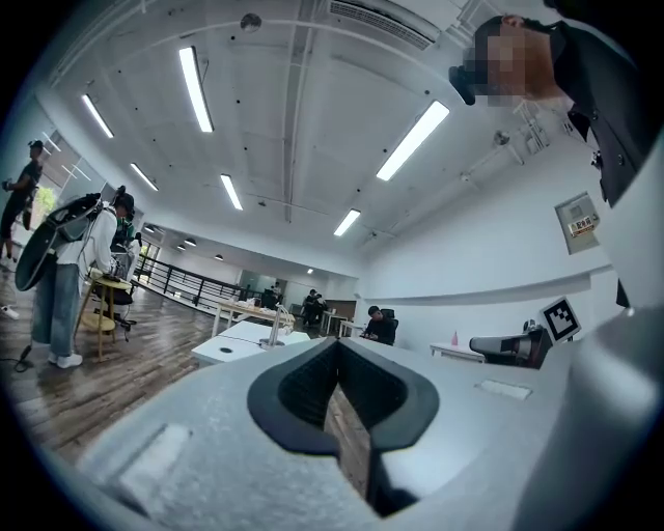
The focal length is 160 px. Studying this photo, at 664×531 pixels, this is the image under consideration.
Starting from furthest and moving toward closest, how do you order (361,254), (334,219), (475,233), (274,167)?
1. (361,254)
2. (334,219)
3. (274,167)
4. (475,233)

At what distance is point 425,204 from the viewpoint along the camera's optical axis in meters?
2.774

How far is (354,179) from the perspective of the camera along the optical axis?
2866mm

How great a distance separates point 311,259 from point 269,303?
190.0 centimetres

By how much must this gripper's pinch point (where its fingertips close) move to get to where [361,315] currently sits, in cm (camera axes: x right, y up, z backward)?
(90.2, -170.3, -468.4)

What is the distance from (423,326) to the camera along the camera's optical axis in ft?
8.328

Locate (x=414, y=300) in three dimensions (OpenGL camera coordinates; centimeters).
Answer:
(166.4, -80.5, -293.7)

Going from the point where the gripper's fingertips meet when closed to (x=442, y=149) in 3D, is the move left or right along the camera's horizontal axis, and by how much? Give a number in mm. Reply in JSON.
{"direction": "right", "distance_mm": 1608}

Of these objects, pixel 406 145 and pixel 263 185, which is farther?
pixel 263 185

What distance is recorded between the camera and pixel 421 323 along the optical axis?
260.9cm

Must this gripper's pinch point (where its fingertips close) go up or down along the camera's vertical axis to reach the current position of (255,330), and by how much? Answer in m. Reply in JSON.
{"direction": "down", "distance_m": 0.495}

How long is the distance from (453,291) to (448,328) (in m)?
0.590

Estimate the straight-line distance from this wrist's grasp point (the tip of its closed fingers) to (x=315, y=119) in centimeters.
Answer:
280.4

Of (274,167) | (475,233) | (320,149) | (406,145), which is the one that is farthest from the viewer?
(274,167)

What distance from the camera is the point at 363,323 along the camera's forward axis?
457.2cm

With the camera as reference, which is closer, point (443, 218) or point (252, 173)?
point (443, 218)

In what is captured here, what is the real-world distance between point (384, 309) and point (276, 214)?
13.795ft

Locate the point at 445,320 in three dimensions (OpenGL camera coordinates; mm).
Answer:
(1841, -985, -2144)

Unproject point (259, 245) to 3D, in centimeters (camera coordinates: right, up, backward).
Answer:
(-228.1, 49.2, -459.6)

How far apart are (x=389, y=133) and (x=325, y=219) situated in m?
2.879

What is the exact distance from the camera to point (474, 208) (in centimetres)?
194.1

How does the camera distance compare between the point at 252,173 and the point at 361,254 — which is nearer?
the point at 252,173

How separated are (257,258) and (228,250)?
3.611 feet

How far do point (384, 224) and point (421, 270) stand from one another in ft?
5.295

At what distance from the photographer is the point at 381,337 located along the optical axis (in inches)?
92.50

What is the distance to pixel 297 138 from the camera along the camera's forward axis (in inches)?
86.47

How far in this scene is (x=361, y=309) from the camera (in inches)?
192.50
